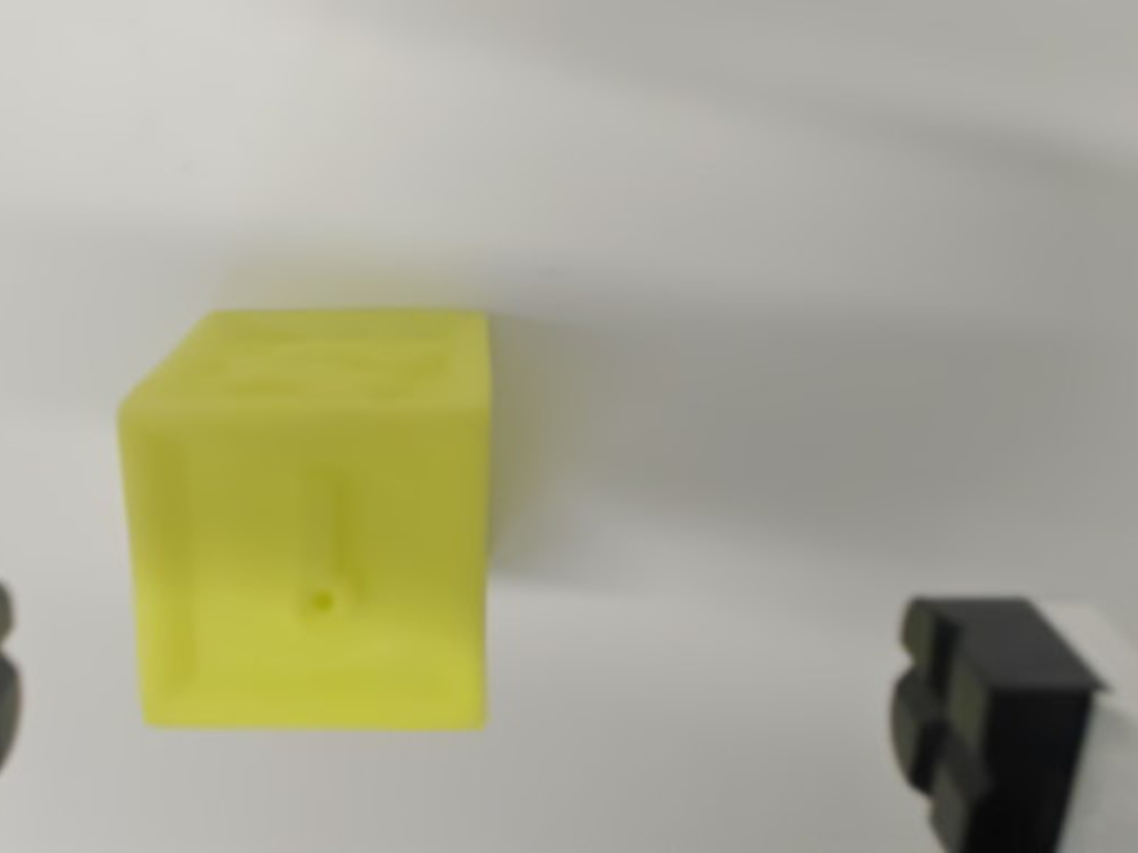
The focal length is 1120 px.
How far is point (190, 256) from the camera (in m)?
0.209
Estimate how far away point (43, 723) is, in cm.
23.5
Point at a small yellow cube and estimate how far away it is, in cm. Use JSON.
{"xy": [307, 447], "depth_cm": 16.7}
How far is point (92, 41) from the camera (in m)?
0.199
